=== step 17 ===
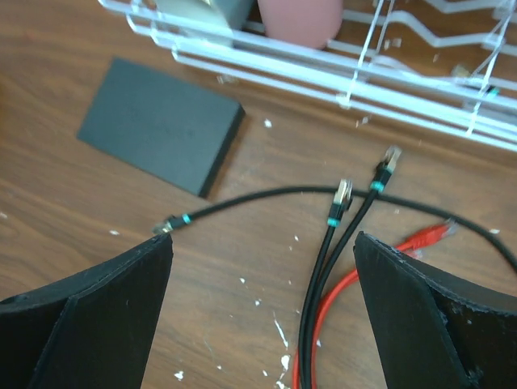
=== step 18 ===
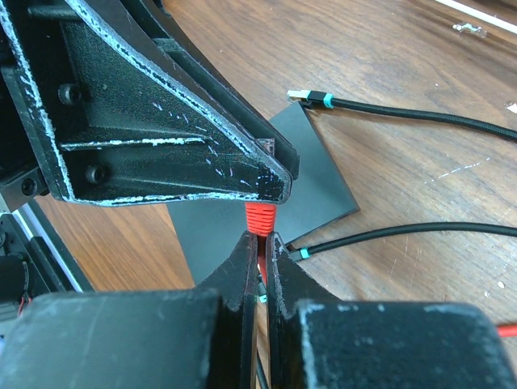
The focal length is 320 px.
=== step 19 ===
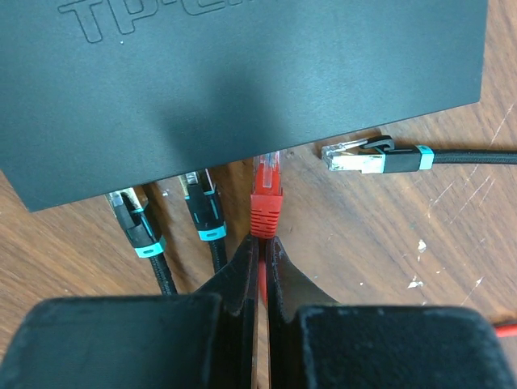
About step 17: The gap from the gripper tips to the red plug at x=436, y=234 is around 197mm.
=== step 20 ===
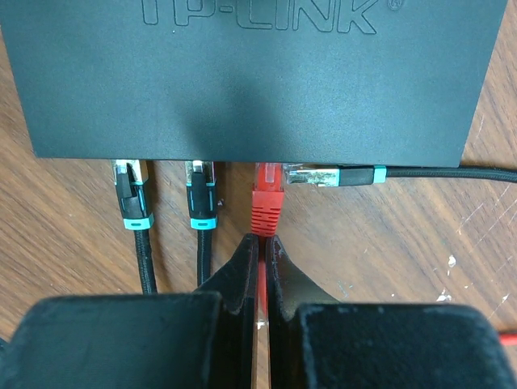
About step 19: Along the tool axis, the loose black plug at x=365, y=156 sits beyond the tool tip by 14mm.
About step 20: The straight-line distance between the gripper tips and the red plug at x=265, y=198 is 33mm.
